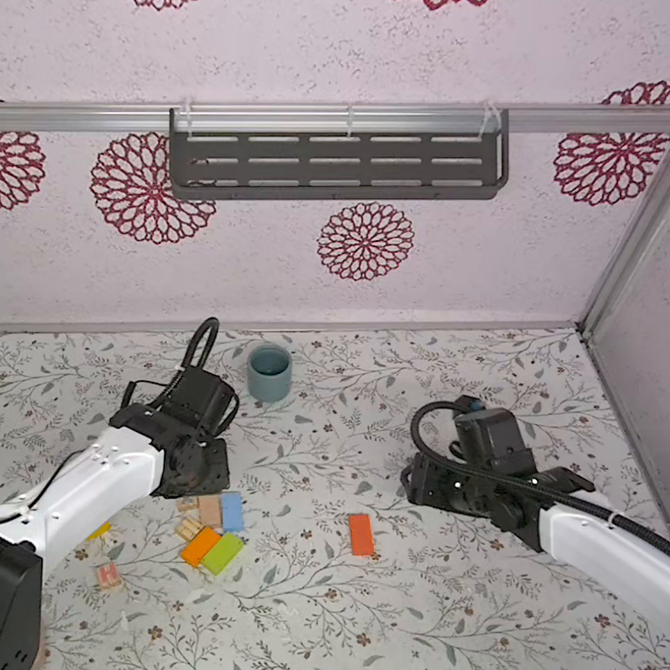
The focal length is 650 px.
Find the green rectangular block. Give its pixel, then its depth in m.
(218, 558), 0.936 m
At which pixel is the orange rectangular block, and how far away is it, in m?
(204, 541), 0.956 m
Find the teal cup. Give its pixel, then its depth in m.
(269, 378), 1.104 m
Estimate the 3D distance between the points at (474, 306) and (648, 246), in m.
0.30
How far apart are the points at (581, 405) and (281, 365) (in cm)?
52.6
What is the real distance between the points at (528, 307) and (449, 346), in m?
0.19
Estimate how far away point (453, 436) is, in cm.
108.9
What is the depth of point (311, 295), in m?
1.25
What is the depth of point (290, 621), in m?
0.89
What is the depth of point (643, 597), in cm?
51.7
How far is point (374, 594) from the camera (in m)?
0.91
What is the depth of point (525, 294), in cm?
124.0
